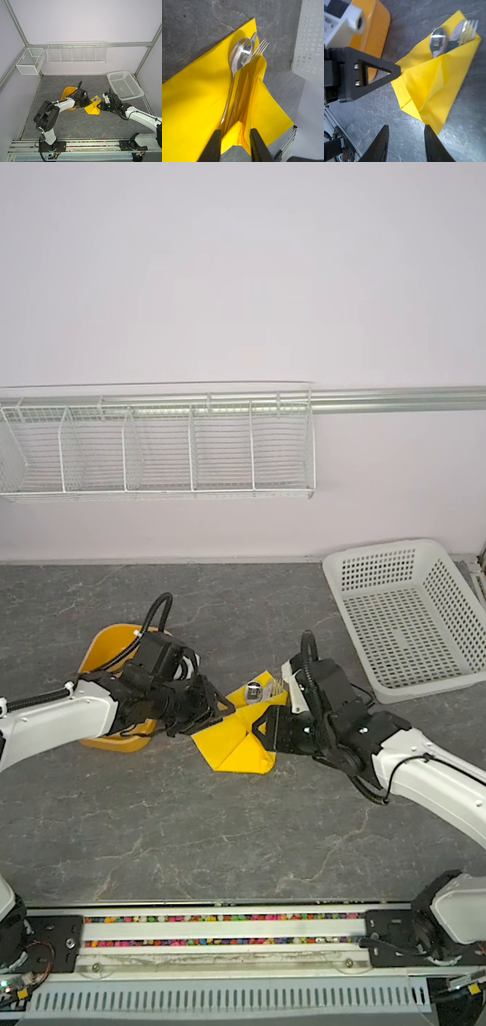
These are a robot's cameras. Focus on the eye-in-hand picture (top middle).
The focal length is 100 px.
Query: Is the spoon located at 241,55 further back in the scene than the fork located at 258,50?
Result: no
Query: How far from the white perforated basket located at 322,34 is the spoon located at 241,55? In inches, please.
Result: 8.8
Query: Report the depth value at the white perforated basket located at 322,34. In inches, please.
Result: 9.7
